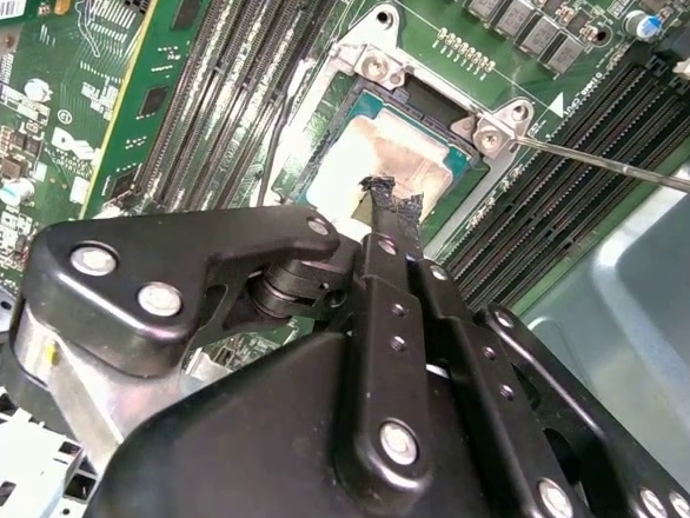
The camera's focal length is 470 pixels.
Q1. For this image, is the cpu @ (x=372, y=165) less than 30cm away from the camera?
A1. Yes

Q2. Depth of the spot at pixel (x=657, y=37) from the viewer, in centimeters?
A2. About 14.1cm

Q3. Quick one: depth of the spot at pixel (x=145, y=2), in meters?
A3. About 0.139m

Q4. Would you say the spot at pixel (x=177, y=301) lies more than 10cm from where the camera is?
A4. No

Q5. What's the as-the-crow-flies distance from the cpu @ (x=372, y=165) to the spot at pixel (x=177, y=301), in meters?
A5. About 0.107m

